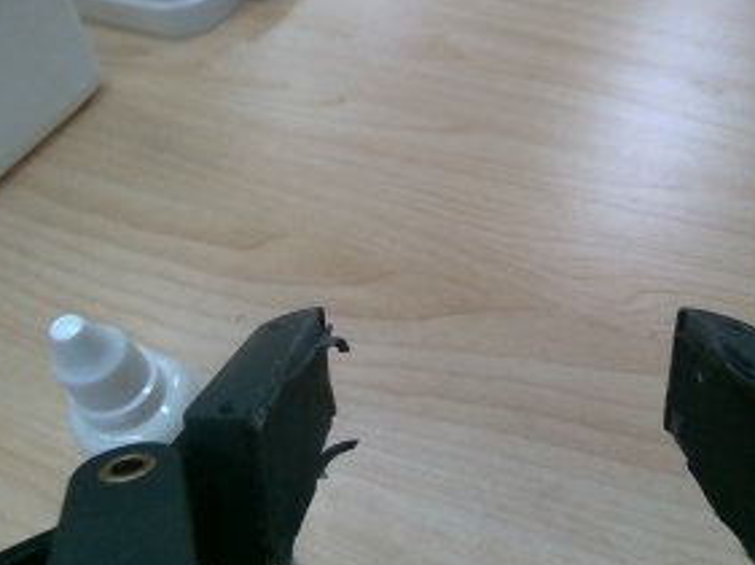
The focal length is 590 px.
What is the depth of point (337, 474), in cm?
18.7
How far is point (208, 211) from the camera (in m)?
0.250
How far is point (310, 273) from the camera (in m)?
0.234
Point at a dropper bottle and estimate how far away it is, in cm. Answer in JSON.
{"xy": [116, 383], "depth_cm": 12.8}
